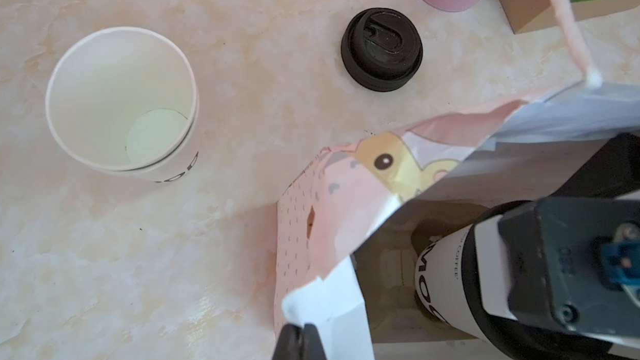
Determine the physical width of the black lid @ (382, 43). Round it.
3 inches.
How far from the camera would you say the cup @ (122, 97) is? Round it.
11 inches.
